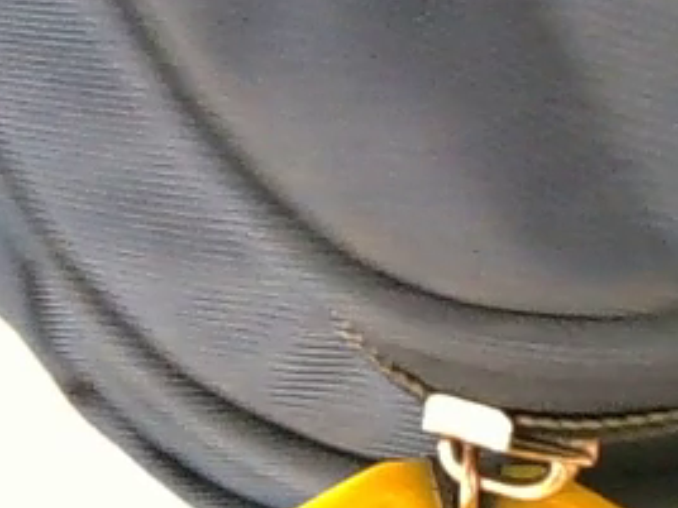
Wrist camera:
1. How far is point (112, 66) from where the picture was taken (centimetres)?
It's 10.6cm away.
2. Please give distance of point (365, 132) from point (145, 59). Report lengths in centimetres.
Somewhere around 2.8cm.
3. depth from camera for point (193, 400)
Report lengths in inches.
Looks like 4.8in.
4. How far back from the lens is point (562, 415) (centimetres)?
It's about 8.7cm away.
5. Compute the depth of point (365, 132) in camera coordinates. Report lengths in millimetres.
Looks like 86mm.
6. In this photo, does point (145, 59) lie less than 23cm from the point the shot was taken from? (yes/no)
Yes.
